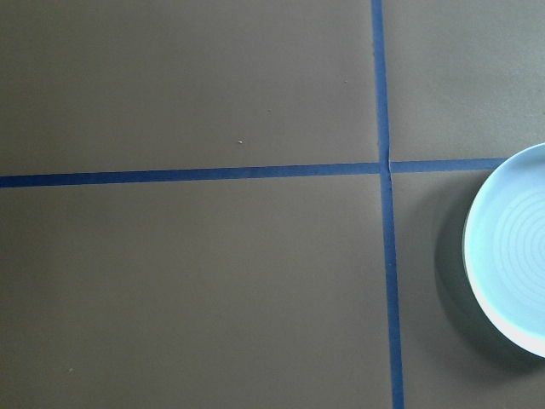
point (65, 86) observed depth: 359 mm.
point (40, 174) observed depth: 353 mm.
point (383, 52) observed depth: 367 mm.
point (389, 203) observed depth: 357 mm.
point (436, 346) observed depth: 349 mm.
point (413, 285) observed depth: 352 mm.
